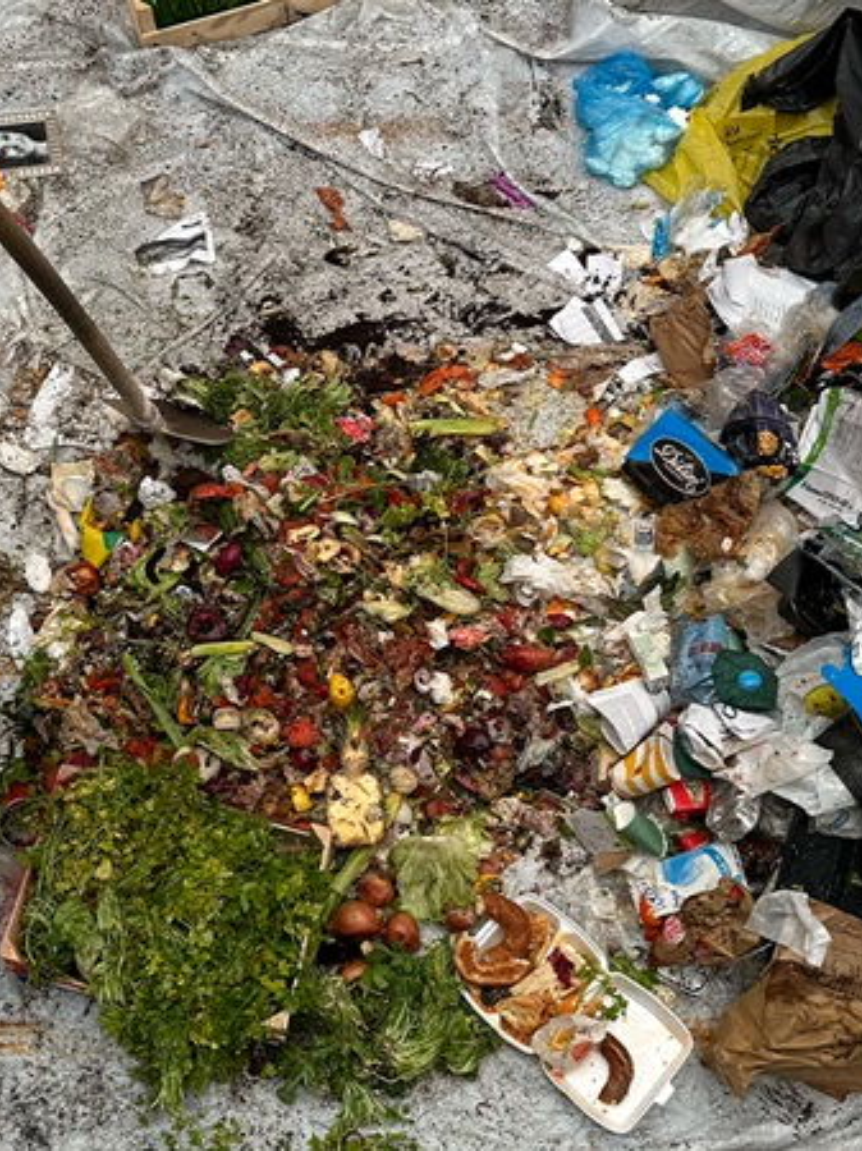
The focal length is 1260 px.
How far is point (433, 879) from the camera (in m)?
3.225
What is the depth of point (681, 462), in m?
3.572
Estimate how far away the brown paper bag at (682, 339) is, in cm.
389.5
